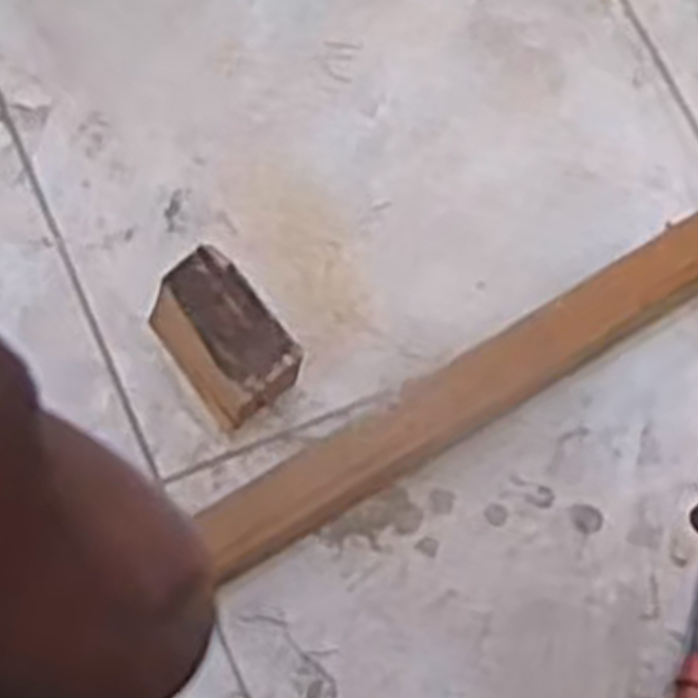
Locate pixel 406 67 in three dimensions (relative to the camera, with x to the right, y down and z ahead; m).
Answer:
(0.035, -0.176, 0.898)

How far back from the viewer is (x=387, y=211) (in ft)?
2.824

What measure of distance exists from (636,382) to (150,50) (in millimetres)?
364

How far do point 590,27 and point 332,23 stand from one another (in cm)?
16.3

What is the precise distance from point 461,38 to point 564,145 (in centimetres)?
9.5

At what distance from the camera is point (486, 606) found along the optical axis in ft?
2.575

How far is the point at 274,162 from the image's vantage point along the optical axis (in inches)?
34.27

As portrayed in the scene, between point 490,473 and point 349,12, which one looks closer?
point 490,473

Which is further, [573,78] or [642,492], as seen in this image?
[573,78]

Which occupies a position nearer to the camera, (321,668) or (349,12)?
(321,668)

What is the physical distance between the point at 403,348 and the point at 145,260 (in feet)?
0.538

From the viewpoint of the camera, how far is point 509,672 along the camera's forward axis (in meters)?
0.773

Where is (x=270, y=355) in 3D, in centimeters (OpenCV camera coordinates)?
(-4.4, 0.4, 77.1)

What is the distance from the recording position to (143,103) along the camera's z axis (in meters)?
0.876

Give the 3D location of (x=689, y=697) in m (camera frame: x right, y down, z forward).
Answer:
(0.182, 0.187, 0.753)

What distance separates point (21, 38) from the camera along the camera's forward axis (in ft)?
2.892

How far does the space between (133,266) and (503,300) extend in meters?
0.222

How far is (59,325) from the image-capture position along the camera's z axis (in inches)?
32.45

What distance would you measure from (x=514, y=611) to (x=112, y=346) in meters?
0.279

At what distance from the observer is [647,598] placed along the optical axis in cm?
79.1

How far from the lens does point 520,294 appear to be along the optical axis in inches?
33.34
